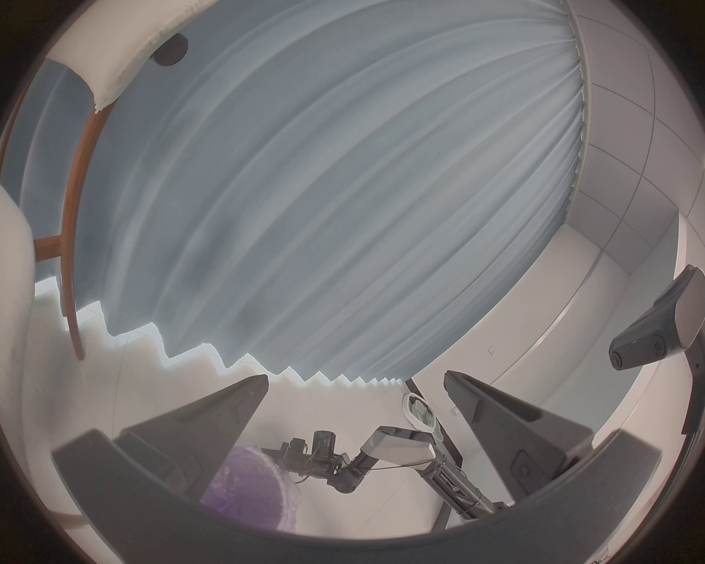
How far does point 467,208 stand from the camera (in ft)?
1.975

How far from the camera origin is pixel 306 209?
1.366ft

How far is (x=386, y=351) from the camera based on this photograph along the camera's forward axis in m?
1.060

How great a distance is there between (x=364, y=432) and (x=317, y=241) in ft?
3.523

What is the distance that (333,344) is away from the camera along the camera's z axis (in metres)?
0.809

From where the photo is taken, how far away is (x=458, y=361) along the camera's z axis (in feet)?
5.693

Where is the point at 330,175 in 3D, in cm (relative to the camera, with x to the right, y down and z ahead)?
(-5.0, -23.9, 38.8)

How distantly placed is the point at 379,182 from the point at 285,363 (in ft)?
2.501

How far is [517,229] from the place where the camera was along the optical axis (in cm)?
86.8

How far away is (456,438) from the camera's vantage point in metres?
1.415

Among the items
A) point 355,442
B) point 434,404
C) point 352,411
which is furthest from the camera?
point 434,404

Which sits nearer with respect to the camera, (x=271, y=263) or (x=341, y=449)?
(x=271, y=263)

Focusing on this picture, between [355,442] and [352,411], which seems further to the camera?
[352,411]

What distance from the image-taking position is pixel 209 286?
0.384 m

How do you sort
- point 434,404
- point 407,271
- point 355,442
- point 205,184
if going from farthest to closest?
1. point 434,404
2. point 355,442
3. point 407,271
4. point 205,184

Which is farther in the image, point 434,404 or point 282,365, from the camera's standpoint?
point 434,404

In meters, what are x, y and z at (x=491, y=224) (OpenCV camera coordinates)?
(0.629, -0.267, 0.724)

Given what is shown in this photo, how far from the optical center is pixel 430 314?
3.273ft

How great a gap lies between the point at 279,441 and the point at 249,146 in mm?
912

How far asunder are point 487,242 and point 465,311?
0.629 m

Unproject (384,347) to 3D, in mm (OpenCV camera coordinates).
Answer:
(178, 354, 1014)

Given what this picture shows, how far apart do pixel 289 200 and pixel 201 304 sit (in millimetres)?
344

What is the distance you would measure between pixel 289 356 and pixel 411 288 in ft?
1.879
